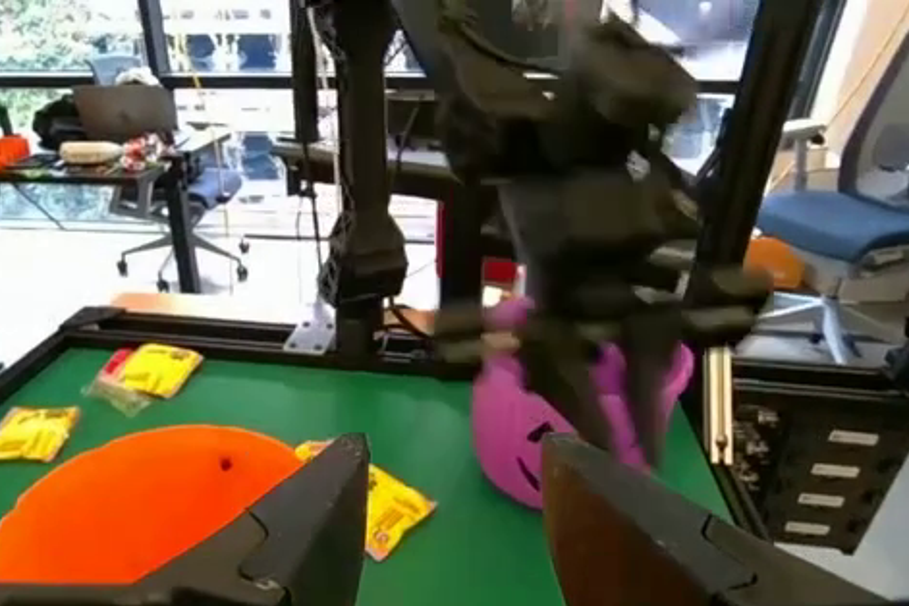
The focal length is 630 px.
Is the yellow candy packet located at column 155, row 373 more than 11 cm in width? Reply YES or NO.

NO

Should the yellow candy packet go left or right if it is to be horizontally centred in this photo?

right

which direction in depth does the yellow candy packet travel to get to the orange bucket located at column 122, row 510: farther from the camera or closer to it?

closer

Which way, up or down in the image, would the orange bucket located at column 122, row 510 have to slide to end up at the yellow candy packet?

up

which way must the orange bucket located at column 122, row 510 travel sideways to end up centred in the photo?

right

